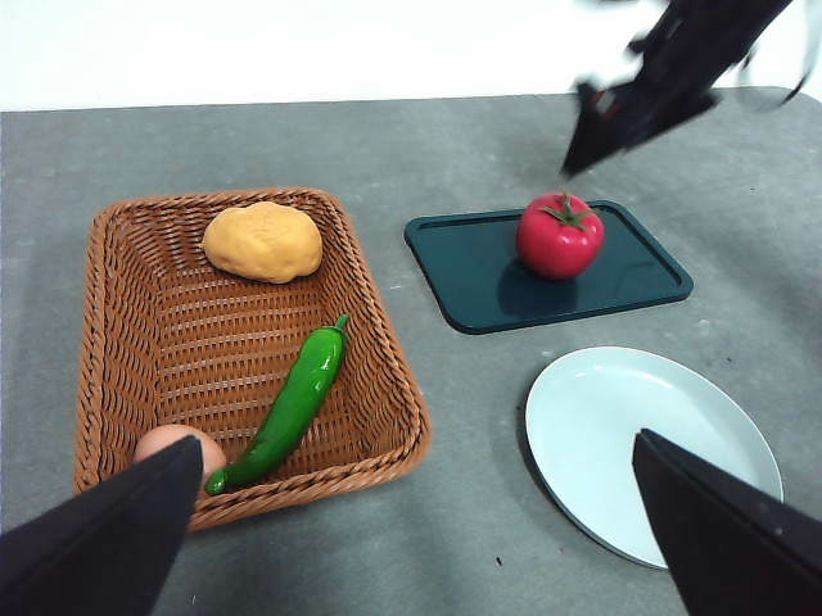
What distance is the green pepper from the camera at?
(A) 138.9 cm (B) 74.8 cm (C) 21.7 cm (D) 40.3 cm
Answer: D
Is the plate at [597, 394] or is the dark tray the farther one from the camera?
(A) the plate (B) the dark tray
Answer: B
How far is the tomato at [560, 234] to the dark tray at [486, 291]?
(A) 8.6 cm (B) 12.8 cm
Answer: A
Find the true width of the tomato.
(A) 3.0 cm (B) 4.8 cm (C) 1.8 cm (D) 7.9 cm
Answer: D
